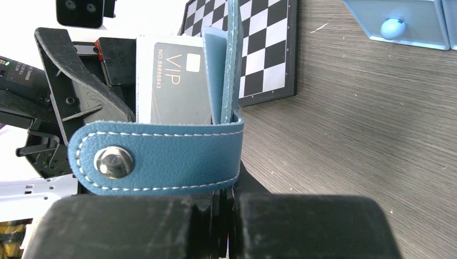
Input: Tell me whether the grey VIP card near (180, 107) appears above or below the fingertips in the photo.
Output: above
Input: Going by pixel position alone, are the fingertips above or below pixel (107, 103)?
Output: below
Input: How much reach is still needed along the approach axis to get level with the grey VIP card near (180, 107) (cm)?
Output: ~2.0 cm
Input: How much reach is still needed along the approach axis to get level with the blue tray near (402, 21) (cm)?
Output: ~11.8 cm
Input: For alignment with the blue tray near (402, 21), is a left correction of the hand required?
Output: no
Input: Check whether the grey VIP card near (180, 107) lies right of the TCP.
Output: no
